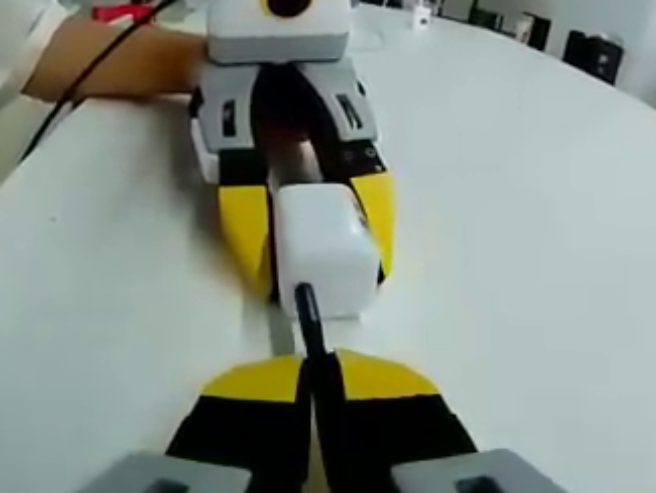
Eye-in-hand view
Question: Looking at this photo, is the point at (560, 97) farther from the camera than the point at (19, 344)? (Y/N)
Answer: Y

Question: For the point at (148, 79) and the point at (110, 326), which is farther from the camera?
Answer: The point at (148, 79) lies farther out.

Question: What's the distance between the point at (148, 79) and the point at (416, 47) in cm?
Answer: ~62.1 centimeters

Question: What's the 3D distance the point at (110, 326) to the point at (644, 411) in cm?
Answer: ~22.5 centimeters

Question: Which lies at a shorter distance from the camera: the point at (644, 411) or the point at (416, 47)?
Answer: It looks like the point at (644, 411) is nearer.

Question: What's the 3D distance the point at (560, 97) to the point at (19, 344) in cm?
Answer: Around 79.0 centimeters, point to point.

